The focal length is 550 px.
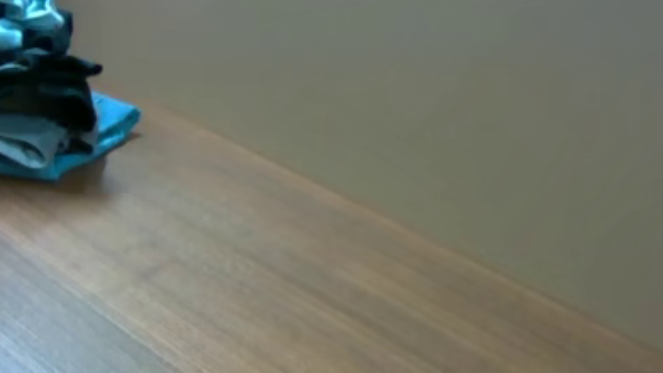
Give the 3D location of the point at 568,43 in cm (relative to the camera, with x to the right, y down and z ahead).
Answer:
(23.8, -14.3, 54.8)

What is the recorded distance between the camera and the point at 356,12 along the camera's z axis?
66.9 cm

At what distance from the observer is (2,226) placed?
46.3 centimetres

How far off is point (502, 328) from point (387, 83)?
1.030 feet

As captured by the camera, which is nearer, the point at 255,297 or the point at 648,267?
the point at 255,297

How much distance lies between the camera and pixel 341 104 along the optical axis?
0.701 metres

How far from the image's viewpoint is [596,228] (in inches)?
22.07

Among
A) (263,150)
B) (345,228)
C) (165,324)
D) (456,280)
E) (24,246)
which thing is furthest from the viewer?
(263,150)

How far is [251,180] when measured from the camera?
27.12 inches

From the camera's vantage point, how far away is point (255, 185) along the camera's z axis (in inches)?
26.80

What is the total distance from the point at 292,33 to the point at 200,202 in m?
0.263

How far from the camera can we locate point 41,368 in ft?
1.093

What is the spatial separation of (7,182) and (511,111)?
0.507 meters

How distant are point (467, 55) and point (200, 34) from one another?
0.396 meters

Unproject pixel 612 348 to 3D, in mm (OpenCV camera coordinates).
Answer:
(284, 163, 528)

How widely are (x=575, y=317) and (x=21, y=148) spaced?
573 millimetres

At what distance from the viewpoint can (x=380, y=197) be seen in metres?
0.695

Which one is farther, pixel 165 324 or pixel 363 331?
pixel 363 331

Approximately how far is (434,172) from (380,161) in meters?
0.073

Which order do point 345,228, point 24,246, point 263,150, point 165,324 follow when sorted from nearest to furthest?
point 165,324, point 24,246, point 345,228, point 263,150

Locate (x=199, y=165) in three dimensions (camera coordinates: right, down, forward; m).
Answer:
(-0.162, -0.025, 0.692)

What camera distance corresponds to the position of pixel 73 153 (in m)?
0.580

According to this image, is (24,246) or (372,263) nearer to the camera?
(24,246)
